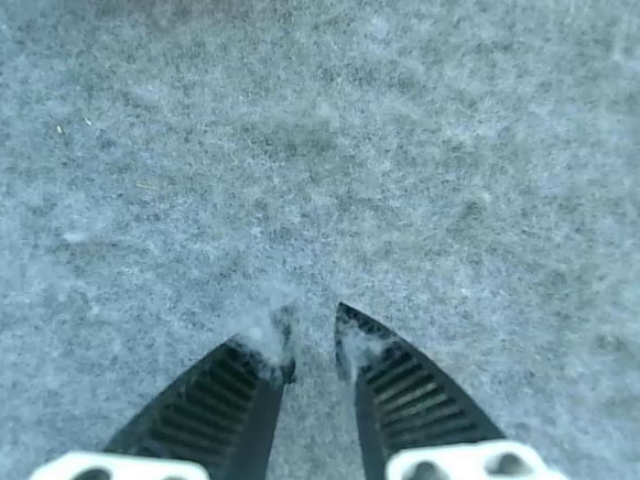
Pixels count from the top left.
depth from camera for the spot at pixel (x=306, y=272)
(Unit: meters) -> 0.135 meters
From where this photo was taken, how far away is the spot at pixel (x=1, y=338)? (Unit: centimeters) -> 13.7 centimeters
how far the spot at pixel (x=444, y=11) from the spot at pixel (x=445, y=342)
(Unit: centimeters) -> 9.1 centimeters
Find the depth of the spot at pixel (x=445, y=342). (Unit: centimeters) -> 13.2 centimeters
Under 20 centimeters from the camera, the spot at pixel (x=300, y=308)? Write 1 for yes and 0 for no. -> 1
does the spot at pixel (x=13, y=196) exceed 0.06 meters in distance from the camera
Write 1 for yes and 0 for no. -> 1
